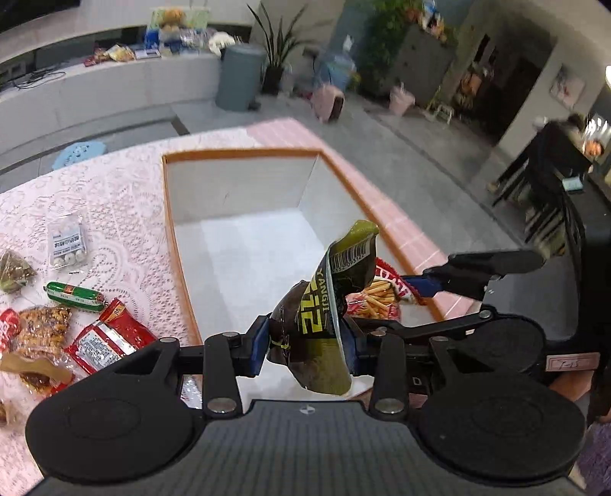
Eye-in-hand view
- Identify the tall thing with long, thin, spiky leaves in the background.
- It is a potted plant.
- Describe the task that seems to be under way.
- A gripper appears to be moving packaged snacks between the table and a white box.
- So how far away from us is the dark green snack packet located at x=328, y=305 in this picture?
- It's about 0.11 m away.
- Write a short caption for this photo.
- Gripper holding a snack packet over a white box
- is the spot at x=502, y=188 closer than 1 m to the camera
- No.
